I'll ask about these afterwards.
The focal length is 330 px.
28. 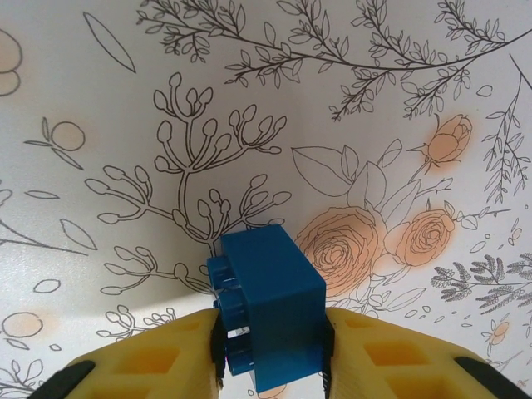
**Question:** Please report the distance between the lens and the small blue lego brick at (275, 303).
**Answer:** 76 mm.

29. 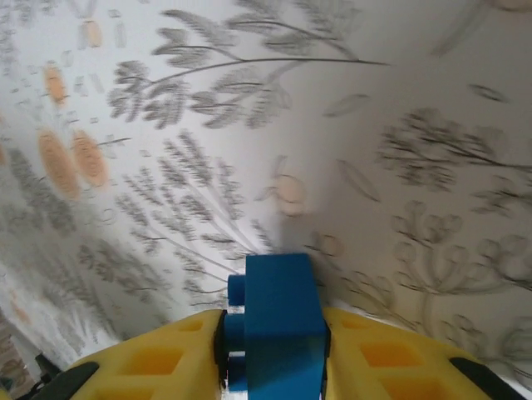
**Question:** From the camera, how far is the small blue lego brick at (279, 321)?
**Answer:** 81 mm.

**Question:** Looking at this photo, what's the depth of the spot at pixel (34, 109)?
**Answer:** 180 mm.

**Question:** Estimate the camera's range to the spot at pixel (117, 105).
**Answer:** 132 mm.

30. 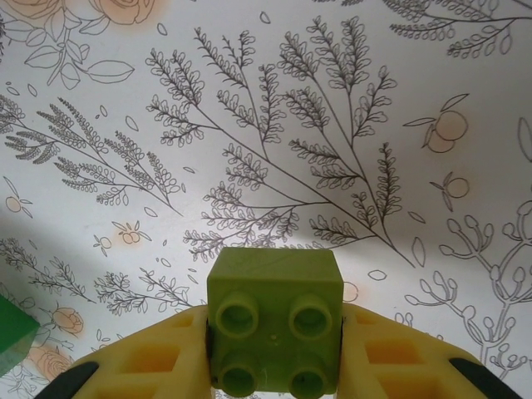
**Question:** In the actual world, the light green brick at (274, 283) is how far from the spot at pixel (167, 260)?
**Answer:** 83 mm.

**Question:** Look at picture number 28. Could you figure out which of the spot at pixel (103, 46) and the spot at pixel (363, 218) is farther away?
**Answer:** The spot at pixel (363, 218).

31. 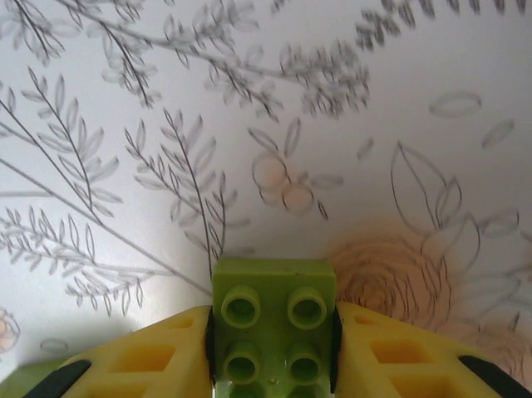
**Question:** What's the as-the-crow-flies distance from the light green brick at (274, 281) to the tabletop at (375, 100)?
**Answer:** 53 mm.

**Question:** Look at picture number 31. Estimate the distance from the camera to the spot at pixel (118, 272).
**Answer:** 93 mm.

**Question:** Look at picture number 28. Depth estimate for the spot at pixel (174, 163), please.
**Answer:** 85 mm.

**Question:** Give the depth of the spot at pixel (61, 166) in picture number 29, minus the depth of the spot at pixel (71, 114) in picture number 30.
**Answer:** 55 mm.

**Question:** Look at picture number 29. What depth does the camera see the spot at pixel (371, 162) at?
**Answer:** 79 mm.

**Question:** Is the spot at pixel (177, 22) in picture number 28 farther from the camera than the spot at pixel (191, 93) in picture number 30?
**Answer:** No.

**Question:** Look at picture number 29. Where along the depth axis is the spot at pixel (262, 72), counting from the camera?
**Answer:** 87 mm.

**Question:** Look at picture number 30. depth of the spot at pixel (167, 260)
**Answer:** 143 mm.

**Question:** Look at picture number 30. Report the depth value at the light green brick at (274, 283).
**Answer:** 74 mm.

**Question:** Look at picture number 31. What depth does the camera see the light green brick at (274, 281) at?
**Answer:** 83 mm.

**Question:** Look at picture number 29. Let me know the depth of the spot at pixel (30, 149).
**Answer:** 206 mm.

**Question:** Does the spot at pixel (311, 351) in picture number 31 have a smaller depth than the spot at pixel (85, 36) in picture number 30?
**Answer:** Yes.

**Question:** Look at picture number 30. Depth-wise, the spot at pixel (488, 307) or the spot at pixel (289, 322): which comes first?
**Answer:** The spot at pixel (289, 322).

